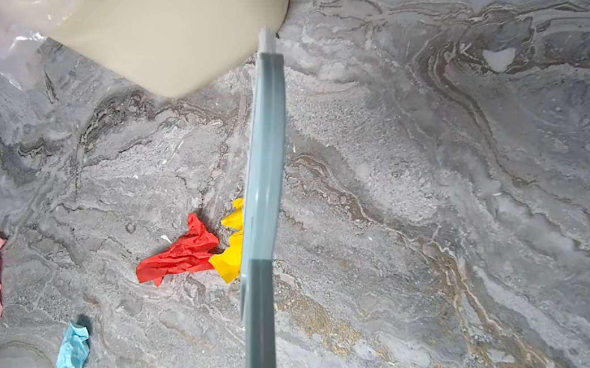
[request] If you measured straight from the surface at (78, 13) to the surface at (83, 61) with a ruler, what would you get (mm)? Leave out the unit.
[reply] 263
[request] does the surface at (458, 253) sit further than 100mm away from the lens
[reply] Yes
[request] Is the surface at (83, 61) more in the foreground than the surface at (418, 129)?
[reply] No
